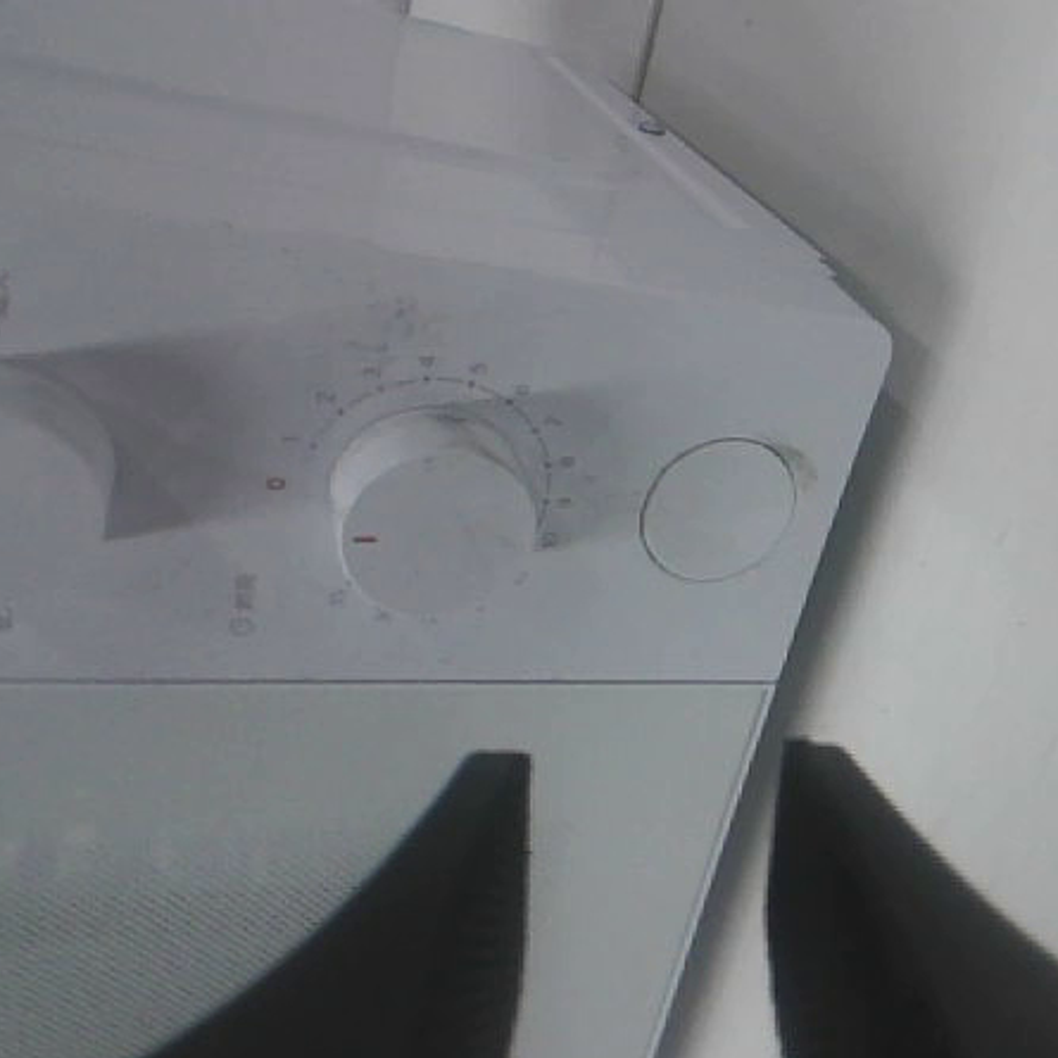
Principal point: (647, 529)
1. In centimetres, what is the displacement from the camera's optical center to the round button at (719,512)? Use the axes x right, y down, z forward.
(1.6, -0.3, 25.4)
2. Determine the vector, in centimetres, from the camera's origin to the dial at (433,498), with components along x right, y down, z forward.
(-3.8, -0.5, 21.5)
